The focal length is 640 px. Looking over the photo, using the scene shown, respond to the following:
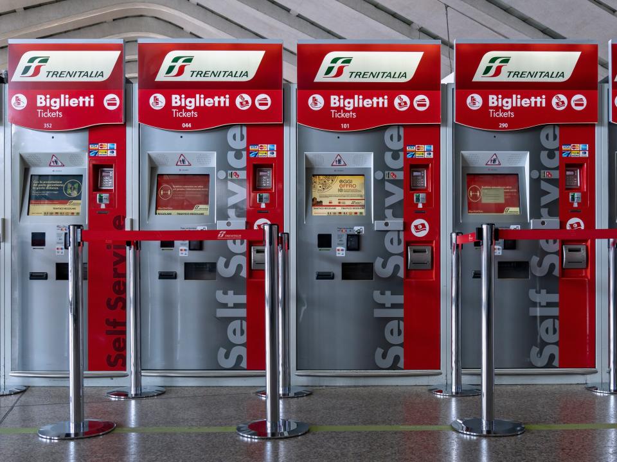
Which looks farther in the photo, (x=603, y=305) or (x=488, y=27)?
(x=488, y=27)

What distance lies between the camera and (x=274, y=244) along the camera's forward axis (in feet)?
10.9

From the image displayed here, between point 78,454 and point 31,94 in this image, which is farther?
point 31,94

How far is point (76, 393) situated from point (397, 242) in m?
2.48

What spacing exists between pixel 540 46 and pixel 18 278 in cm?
425

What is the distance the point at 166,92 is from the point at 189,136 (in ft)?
1.19

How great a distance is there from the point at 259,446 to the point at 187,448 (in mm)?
351

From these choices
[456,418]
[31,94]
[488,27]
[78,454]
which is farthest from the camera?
[488,27]

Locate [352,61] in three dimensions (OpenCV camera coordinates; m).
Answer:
(0.33, -1.25, 4.71)

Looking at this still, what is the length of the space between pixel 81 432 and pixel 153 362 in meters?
1.38

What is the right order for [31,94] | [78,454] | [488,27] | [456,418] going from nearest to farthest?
[78,454] → [456,418] → [31,94] → [488,27]

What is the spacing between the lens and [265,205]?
15.6 ft

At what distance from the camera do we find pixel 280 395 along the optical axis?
14.2 feet

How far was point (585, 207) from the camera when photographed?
4773 mm

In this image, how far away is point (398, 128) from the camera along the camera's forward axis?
4.76 metres

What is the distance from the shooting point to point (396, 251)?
475 centimetres

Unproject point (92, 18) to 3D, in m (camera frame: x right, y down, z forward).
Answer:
(-5.25, -5.19, 15.50)

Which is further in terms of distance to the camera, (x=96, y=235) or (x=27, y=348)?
(x=27, y=348)

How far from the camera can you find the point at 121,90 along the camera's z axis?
15.4ft

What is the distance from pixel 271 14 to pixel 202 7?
7.42ft

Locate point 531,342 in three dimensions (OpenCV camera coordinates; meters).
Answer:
(1.66, 0.83, 4.74)

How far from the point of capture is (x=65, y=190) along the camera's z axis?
4.82 metres

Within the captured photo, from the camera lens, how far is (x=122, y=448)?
3.14 m
